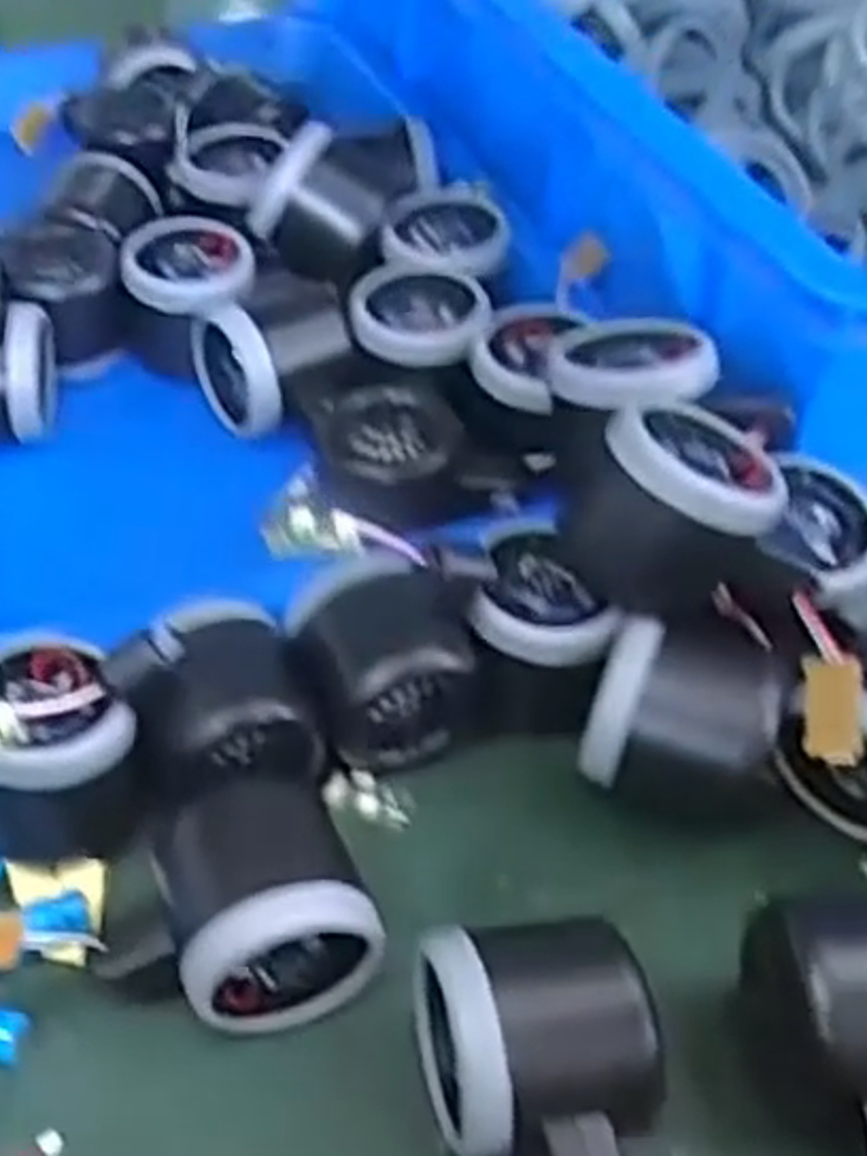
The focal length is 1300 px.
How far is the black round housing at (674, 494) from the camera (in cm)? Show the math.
Edge pixels: (563, 507), (787, 507)
Physical span ≈ 7.5 cm
Apparent span = 787 - 563 = 224 px
Depth = focal length · physical span / apparent span = 1300 · 7.5 / 224 = 43.5 cm
